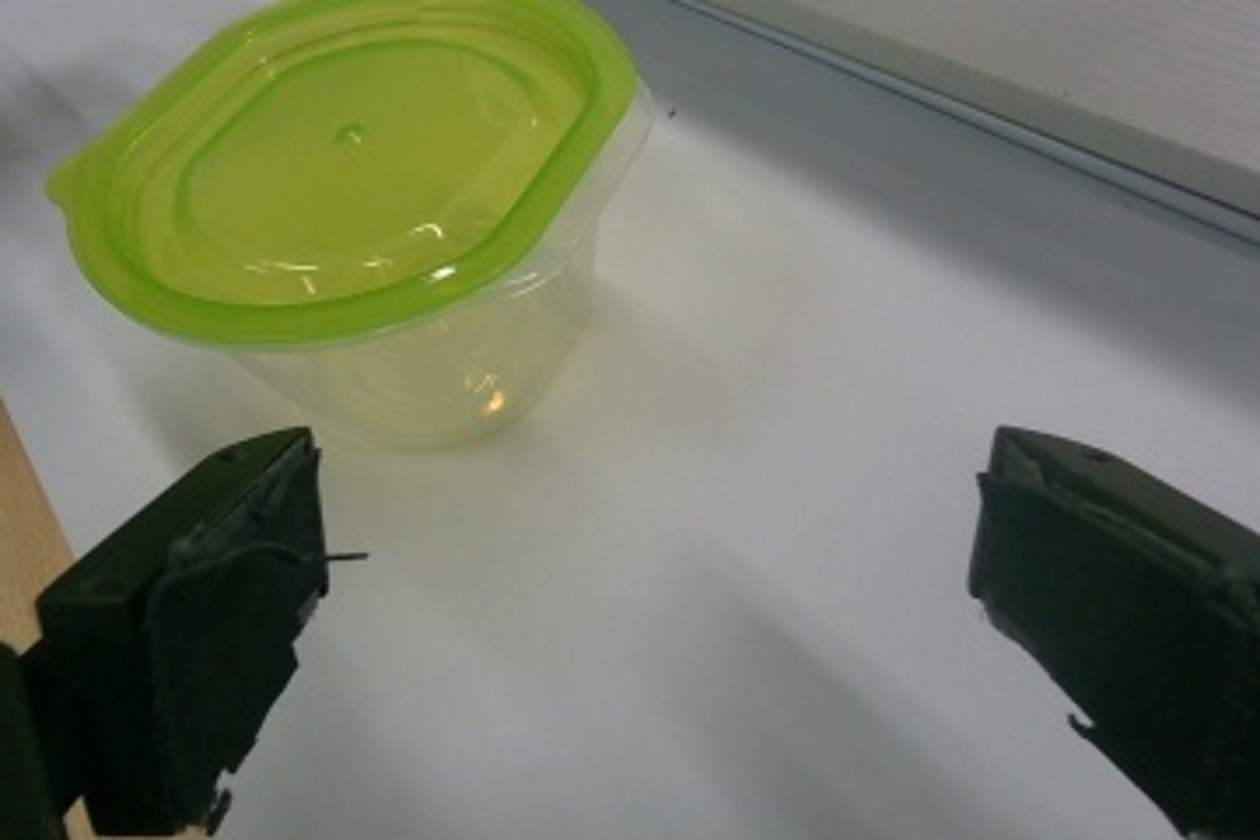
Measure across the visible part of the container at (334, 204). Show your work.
Actual span ≈ 10.1 cm
Edge pixels: (185, 63), (583, 290)
Span in pixels = √((583 − 185)² + (290 − 63)²) = 458 px
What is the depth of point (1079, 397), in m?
0.159
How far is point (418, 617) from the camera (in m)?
0.157
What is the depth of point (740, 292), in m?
0.187
